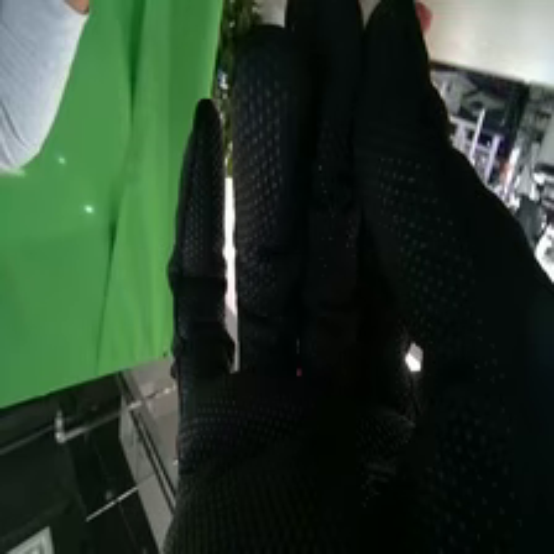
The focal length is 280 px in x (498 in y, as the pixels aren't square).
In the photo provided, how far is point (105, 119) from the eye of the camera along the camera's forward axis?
3.360 feet

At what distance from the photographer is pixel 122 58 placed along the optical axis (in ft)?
3.39

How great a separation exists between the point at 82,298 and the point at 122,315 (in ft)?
0.50

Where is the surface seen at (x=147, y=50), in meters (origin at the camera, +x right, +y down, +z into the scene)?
(-0.526, -0.501, 1.100)

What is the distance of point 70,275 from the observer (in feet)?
3.45

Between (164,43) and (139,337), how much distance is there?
0.73 metres

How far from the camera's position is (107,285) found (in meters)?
1.14

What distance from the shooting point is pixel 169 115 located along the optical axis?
47.56 inches

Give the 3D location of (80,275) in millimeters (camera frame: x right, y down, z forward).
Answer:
(-770, 1, 1071)

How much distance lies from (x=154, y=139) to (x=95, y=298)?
0.43 metres

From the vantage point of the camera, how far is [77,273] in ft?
3.48

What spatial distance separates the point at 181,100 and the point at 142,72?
0.17m

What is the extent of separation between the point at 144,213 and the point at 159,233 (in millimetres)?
83

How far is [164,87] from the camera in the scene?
117.6 cm

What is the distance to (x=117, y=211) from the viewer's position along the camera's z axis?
3.641 feet

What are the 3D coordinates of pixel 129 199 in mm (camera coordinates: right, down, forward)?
(-612, -175, 1136)

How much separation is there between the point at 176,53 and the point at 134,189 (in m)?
0.37

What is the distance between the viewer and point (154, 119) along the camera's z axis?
116.5 centimetres
